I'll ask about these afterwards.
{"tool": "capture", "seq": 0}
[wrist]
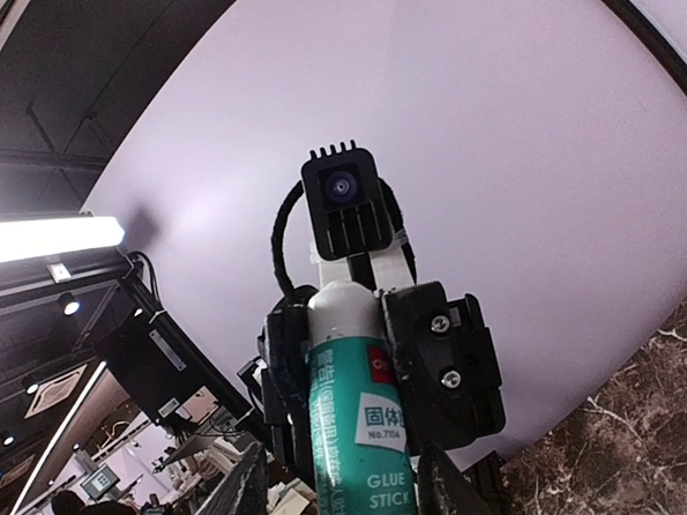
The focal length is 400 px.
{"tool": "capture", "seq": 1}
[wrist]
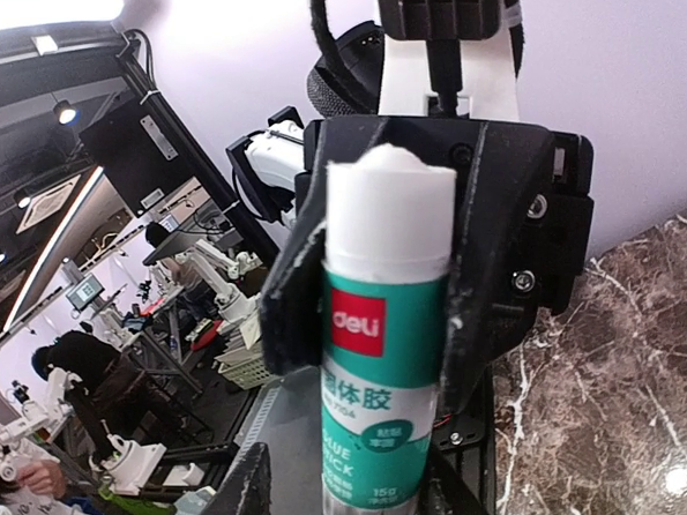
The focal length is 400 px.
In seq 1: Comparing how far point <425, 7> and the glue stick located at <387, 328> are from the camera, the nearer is the glue stick located at <387, 328>.
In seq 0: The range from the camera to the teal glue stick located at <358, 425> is 8 cm.
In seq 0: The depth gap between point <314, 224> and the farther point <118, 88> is 240 cm.
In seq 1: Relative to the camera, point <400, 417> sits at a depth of 7 cm.
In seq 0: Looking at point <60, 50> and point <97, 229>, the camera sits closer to point <97, 229>.
